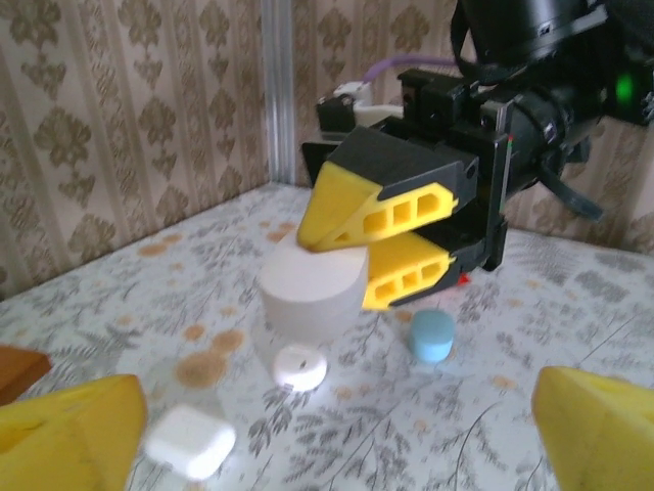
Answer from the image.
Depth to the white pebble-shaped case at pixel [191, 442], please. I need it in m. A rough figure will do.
Approx. 0.27 m
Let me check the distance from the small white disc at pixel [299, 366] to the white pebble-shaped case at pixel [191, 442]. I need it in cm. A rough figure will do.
Approx. 10 cm
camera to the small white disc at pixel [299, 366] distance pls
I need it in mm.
Approx. 335 mm
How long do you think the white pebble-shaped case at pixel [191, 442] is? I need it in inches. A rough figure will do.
Approx. 2 in
